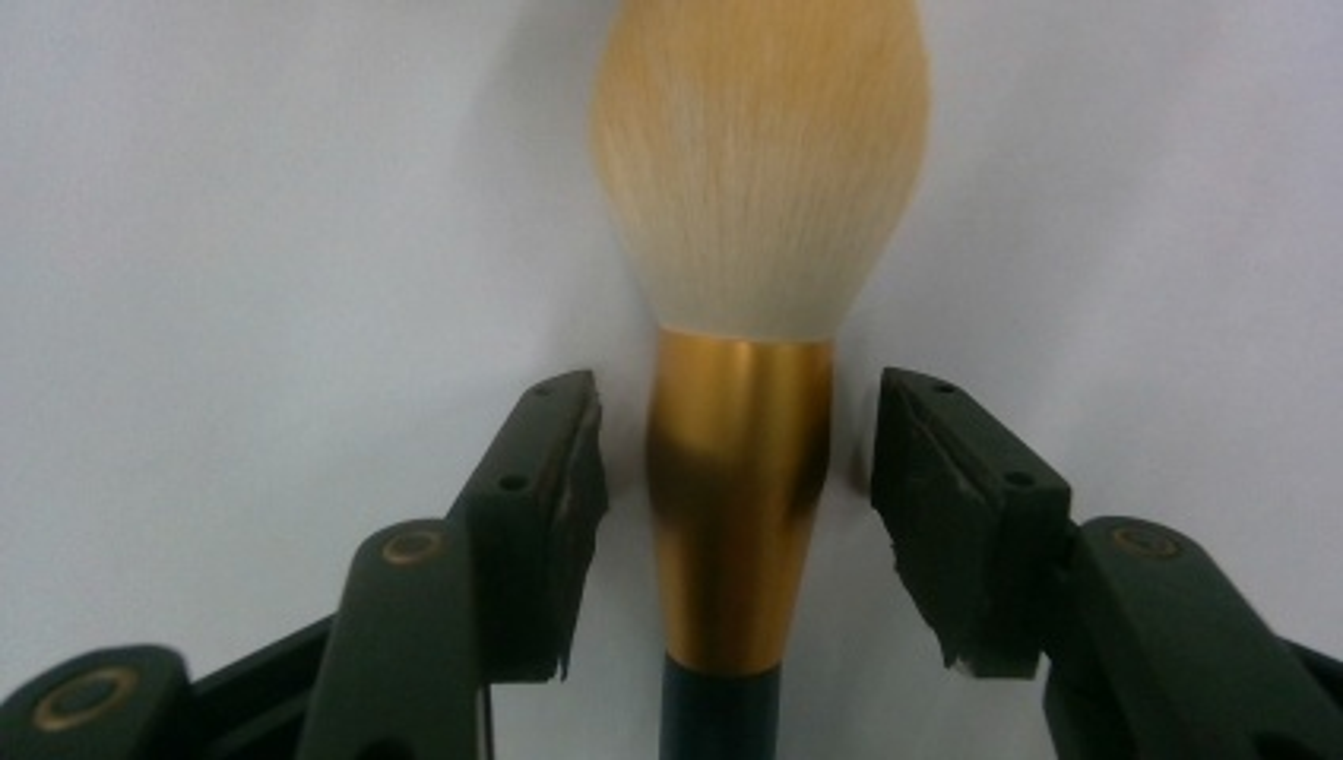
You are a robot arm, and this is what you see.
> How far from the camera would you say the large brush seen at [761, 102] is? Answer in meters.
Close to 0.061 m.
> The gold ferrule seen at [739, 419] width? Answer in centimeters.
1.8 cm wide.
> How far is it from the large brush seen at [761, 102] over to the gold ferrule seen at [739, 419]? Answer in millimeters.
Around 31 mm.
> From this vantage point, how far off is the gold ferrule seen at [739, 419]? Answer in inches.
Roughly 2.8 in.
